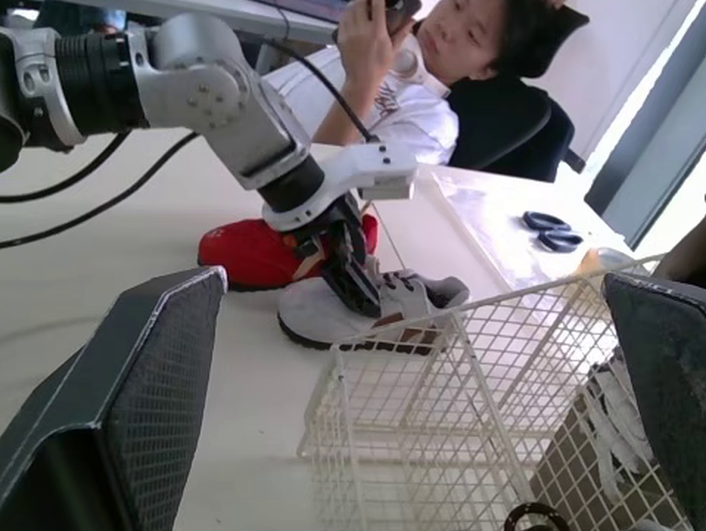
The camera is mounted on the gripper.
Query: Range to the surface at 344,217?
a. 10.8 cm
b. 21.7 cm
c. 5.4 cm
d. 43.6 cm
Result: d
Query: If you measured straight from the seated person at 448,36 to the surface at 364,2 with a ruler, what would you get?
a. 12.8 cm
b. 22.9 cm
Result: b
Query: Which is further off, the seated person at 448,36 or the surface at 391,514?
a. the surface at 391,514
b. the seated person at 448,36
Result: b
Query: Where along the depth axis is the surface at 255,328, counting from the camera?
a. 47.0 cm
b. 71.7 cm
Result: a
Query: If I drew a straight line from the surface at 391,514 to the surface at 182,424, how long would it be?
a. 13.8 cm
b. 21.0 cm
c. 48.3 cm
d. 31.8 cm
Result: d
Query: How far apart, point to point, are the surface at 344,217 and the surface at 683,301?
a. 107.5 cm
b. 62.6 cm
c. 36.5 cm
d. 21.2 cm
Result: c
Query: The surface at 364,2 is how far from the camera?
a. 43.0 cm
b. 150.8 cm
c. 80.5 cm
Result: c
